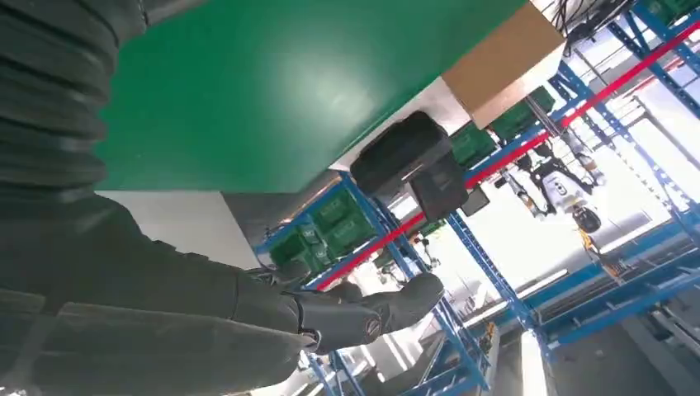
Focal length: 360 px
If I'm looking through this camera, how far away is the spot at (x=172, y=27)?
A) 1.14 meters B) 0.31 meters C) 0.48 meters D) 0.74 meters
B) 0.31 meters
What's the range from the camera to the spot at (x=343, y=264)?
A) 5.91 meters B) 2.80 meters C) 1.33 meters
B) 2.80 meters
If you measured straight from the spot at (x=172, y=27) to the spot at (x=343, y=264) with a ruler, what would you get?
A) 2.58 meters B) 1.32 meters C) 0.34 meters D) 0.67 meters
A) 2.58 meters
